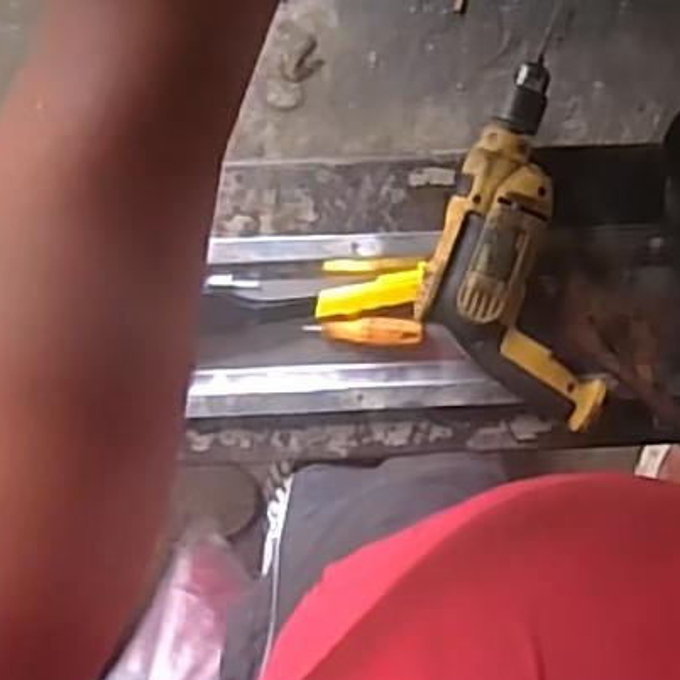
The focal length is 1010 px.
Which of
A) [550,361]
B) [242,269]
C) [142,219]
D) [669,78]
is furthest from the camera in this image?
[669,78]

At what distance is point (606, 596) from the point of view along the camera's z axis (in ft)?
1.111

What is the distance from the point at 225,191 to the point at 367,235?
0.129 metres

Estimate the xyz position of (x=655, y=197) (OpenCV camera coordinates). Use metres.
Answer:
(0.266, -0.121, 0.818)

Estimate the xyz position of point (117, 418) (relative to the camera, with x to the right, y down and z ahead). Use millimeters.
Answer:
(-66, 23, 327)

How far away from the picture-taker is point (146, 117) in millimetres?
285

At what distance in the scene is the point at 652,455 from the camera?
1.337 m

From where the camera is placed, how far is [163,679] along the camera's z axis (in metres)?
0.958

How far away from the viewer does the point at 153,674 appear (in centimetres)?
96.4

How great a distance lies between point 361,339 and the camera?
34.48 inches

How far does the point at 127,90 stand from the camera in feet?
0.926

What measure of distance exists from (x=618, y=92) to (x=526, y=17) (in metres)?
0.157

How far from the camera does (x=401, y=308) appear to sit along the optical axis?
0.869 meters

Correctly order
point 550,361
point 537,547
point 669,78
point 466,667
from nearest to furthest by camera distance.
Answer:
1. point 466,667
2. point 537,547
3. point 550,361
4. point 669,78

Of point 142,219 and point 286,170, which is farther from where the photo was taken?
point 286,170

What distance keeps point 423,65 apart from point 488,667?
1096 mm

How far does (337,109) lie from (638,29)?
16.37 inches

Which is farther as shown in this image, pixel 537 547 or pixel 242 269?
pixel 242 269

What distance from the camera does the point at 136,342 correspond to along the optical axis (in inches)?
12.65

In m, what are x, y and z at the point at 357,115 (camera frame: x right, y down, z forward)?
(0.025, -0.301, 1.348)

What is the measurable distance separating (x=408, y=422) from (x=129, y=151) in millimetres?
644

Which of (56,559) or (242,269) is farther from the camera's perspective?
(242,269)

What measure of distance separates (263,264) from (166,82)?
61.9 centimetres
